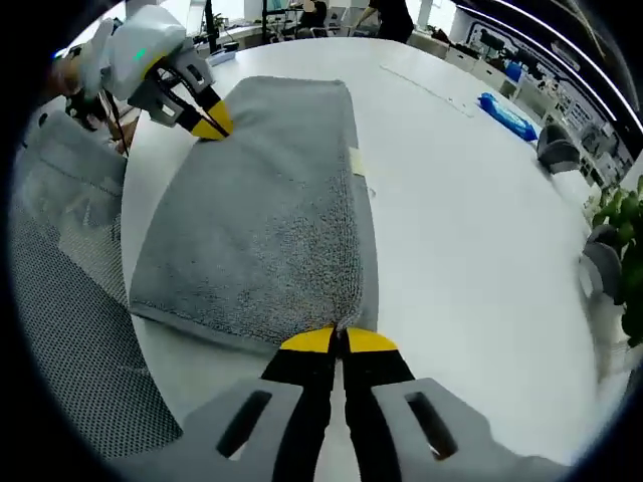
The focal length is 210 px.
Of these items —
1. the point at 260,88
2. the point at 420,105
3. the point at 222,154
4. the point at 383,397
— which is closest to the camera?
the point at 383,397

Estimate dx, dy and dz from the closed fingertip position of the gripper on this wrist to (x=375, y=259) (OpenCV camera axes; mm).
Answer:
(18, -38, 17)

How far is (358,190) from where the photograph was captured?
16.7 cm

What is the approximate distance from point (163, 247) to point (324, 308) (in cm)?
13.8

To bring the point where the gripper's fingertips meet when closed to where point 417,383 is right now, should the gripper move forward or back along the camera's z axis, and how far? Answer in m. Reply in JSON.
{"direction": "back", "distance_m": 0.072}

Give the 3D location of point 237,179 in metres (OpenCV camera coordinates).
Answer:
(-0.081, -0.048, 0.165)

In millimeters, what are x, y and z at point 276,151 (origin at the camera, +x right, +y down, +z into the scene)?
(-52, -78, 182)

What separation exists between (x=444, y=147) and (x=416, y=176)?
0.087 metres

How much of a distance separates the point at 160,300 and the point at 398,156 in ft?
0.838

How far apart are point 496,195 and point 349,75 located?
0.337 m

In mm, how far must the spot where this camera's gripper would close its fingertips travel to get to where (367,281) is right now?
28

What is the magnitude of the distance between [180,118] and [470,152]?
1.163ft

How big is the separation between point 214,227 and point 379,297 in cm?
12.9

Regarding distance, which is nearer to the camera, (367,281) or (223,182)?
(367,281)

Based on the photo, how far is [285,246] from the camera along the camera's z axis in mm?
139

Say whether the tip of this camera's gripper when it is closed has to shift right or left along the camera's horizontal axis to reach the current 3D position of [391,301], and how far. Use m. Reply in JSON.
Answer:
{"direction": "right", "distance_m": 0.028}

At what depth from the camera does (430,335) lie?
0.402 feet

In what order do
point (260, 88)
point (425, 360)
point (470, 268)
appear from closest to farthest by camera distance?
point (425, 360)
point (470, 268)
point (260, 88)

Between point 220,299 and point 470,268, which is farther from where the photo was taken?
point 470,268

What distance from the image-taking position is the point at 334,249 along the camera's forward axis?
0.453ft

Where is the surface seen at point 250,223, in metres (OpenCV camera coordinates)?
(-0.059, -0.008, 0.146)

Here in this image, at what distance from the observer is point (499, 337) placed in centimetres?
11.8

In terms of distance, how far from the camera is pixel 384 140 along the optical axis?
219 millimetres

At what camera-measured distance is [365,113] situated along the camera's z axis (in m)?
0.247

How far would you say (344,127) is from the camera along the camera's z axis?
20.9 centimetres

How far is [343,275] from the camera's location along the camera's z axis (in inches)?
5.13

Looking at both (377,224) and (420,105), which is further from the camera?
(420,105)
